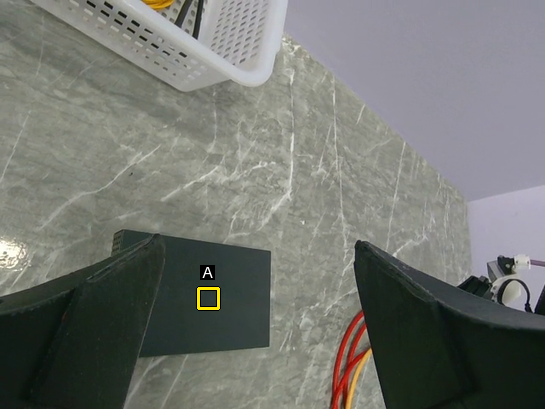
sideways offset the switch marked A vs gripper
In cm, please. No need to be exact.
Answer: left by 5 cm
